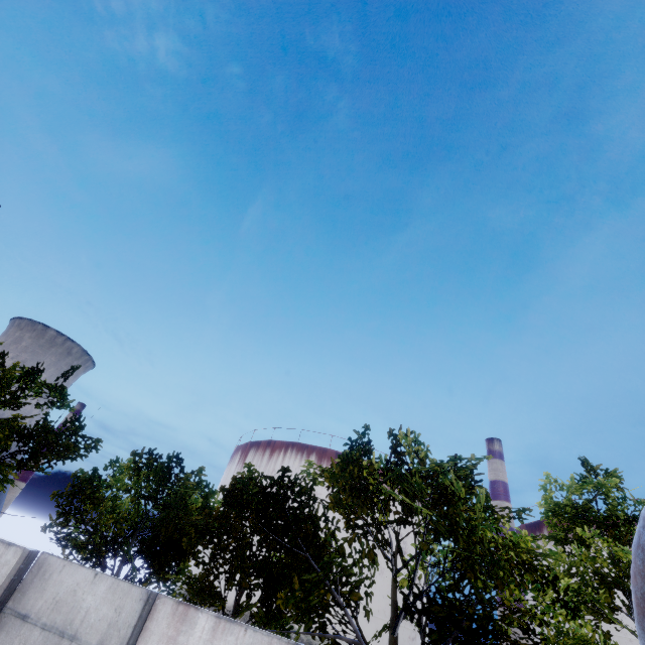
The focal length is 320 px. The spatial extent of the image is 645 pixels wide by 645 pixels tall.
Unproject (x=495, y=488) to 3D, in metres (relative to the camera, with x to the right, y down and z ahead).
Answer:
(31.94, 30.63, 59.59)

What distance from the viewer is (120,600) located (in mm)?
6035

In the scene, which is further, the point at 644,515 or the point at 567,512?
the point at 567,512

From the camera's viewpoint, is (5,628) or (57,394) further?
(57,394)

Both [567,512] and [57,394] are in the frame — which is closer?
[567,512]

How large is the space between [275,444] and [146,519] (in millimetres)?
62156

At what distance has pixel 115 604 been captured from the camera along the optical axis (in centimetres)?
600

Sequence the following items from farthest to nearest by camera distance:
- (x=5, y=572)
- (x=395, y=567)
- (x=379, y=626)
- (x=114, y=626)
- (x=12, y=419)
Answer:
(x=379, y=626) > (x=12, y=419) > (x=395, y=567) > (x=5, y=572) > (x=114, y=626)

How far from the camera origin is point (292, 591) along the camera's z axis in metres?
9.95

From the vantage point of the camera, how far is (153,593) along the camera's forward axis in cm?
601

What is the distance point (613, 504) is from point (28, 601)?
627 inches

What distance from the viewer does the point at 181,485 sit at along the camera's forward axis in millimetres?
14031

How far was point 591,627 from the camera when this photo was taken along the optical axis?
388 inches

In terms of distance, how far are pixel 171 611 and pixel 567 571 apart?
11.9 meters

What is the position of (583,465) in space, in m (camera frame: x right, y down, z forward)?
(9.74, 5.33, 12.05)

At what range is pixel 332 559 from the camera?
732 cm

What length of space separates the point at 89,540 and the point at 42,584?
8.55 m

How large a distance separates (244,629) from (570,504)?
1168cm

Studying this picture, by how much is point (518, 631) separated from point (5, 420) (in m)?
66.3

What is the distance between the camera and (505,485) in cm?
5959

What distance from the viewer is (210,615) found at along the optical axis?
5.74m

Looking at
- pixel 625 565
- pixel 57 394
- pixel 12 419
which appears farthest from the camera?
pixel 57 394

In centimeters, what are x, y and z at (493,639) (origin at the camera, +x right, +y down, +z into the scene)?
(432, 801, 815)
